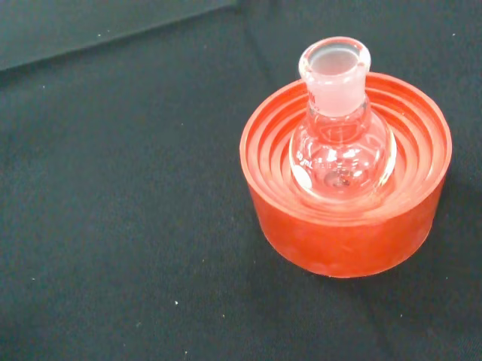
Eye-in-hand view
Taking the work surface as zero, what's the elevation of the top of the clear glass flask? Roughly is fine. 10 cm.
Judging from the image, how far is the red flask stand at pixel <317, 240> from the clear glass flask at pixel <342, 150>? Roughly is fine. 4 cm.
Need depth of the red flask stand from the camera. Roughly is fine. 20 cm.
